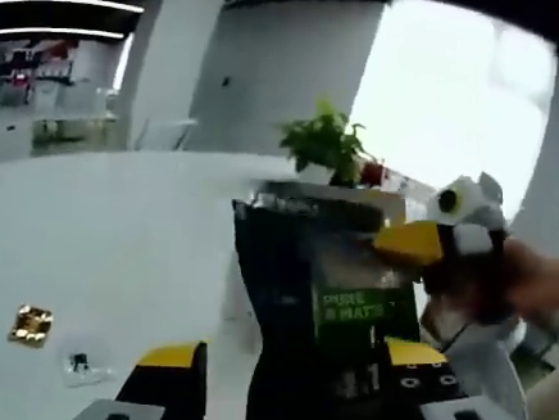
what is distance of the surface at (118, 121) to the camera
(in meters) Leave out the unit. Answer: 2.41
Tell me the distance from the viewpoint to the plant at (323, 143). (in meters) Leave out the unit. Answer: 1.04
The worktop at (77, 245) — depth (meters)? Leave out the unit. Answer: 0.40
